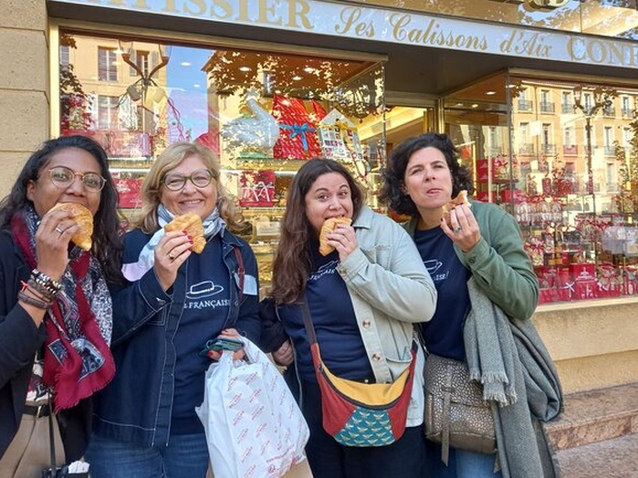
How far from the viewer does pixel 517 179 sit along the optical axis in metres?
5.90

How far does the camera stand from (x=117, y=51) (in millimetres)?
4369

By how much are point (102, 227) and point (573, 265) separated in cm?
544

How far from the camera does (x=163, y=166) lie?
2.33 meters

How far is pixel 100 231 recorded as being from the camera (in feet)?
7.12

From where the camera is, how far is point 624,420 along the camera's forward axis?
472 centimetres

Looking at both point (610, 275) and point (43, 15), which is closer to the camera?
point (43, 15)

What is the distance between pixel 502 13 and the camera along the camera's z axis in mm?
5291

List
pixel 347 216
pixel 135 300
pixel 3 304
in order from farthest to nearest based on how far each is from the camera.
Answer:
pixel 347 216, pixel 135 300, pixel 3 304

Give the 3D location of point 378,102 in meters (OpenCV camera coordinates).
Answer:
(0.60, -1.37, 5.19)

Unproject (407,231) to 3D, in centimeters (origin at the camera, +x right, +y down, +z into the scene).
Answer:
(47, -4, 274)

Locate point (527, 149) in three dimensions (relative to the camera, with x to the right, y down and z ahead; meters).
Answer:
(2.43, -1.05, 5.96)

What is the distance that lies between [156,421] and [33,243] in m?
0.81

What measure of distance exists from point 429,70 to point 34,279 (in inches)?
190

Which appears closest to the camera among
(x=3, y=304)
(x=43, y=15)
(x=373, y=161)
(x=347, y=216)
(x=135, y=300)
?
(x=3, y=304)

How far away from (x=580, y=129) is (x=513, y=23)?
75.4 inches

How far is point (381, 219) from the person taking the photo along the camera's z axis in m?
2.48

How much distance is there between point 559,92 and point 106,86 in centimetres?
478

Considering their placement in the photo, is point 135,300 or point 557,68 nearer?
point 135,300

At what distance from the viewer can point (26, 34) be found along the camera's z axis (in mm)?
3801

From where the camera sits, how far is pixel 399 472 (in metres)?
2.27

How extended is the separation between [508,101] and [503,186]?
3.14 feet

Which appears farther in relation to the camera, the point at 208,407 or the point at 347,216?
the point at 347,216
